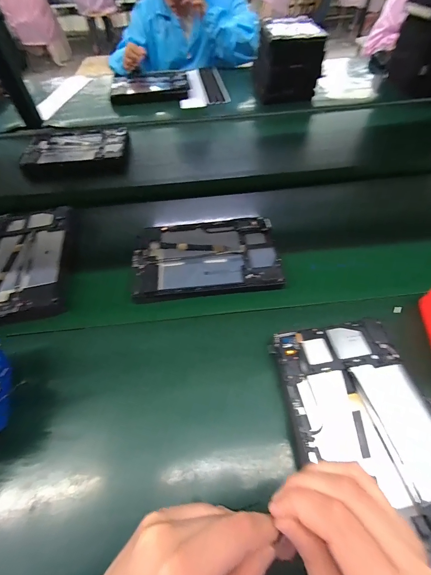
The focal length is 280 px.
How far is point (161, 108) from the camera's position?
997mm

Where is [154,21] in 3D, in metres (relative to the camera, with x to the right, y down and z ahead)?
(-0.216, -0.937, 0.974)

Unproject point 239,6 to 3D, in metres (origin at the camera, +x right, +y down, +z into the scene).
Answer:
(0.085, -0.980, 0.964)

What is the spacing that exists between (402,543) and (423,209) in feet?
2.716

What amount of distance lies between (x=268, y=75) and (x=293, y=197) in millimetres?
349

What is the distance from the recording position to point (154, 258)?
0.461 metres

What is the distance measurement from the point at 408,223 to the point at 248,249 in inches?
22.65

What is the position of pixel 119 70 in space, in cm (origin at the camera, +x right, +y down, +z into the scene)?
(-33.8, -76.1, 97.0)

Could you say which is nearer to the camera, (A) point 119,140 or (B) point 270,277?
(B) point 270,277

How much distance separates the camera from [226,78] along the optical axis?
1.121 m

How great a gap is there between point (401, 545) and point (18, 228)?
66.1cm

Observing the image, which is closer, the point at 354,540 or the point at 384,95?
the point at 354,540

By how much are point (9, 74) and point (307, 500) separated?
995 mm

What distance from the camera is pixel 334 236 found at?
34.11 inches

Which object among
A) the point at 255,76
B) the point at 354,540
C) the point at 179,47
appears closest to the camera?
the point at 354,540

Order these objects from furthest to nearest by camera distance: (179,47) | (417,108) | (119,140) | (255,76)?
(179,47), (255,76), (417,108), (119,140)

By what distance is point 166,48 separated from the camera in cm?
102.6

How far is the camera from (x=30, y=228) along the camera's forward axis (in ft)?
1.693

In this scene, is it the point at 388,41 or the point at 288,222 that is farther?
the point at 388,41

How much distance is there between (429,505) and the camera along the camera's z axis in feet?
0.858

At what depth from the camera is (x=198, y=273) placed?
0.438 m

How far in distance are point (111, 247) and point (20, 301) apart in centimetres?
22.2

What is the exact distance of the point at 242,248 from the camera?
0.467m
